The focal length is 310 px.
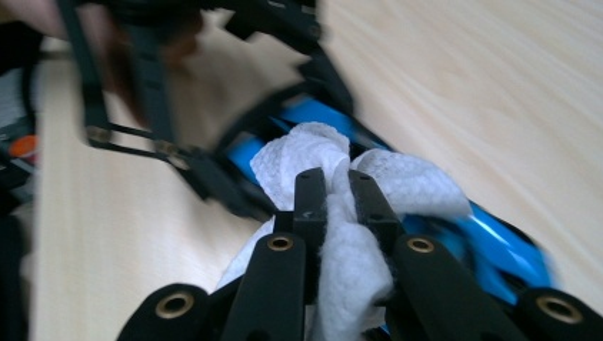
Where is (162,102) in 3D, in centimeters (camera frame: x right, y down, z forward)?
(-5.2, -2.6, 11.7)

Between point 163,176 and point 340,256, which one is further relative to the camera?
point 163,176

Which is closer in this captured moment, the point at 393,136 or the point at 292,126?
the point at 292,126

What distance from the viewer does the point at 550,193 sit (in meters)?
0.147

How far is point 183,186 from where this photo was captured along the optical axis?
166 mm

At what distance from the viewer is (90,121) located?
0.105 metres

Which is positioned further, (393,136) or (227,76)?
(227,76)

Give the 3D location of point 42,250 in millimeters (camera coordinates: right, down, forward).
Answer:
(-128, 40, 152)

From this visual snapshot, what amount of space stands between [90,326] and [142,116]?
0.093m

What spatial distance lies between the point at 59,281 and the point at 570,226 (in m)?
0.234

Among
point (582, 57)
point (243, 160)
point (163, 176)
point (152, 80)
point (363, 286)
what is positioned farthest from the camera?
point (582, 57)

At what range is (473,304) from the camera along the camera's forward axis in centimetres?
5.1

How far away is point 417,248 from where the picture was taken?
6.5 centimetres

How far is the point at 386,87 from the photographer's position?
0.193 m

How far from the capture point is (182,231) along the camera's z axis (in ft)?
0.498

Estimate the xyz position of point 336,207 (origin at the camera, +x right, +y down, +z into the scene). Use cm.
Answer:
(0.9, 1.0, 8.2)

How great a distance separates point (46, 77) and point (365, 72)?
0.756ft

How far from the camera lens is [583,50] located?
196mm

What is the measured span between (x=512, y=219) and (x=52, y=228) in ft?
0.741

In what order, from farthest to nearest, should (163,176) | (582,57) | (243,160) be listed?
(582,57) > (163,176) > (243,160)

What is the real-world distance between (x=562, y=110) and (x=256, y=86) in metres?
0.179

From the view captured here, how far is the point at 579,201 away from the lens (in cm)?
14.3

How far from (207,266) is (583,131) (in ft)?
0.670
